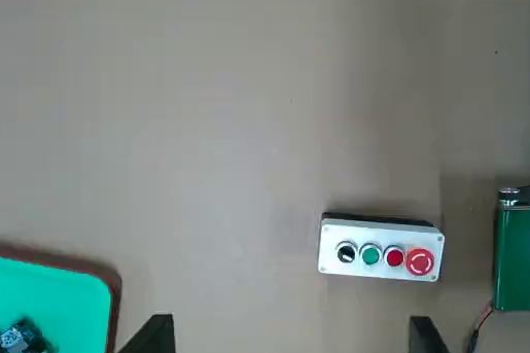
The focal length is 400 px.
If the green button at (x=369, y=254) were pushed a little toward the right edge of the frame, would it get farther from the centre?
Yes

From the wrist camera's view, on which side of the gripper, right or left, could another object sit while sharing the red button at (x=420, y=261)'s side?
Right

